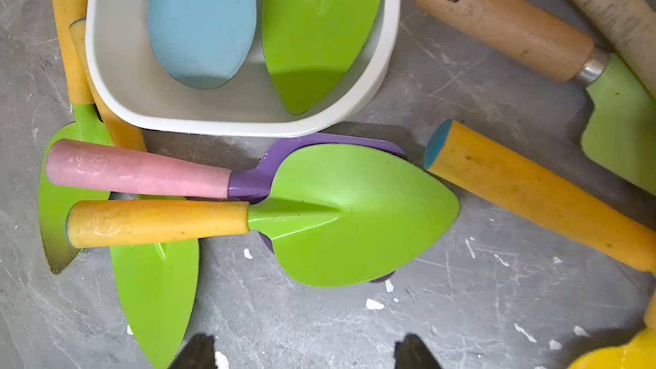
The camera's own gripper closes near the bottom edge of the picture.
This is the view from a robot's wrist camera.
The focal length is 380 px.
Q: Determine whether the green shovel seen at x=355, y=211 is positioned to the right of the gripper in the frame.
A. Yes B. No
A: A. Yes
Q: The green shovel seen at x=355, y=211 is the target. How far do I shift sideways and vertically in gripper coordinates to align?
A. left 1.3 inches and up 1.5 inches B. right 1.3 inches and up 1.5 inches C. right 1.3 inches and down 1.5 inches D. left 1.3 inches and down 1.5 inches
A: C. right 1.3 inches and down 1.5 inches
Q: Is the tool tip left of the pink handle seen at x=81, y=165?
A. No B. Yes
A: A. No
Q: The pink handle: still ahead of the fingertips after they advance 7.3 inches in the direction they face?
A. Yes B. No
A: B. No
